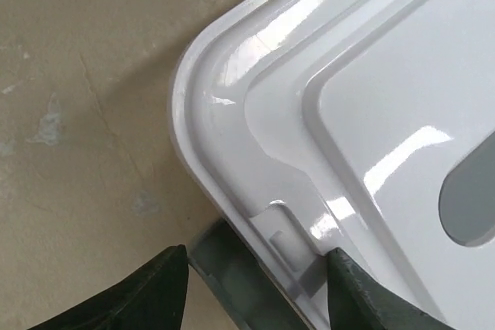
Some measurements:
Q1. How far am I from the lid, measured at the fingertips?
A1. About 8.9 centimetres straight-line.

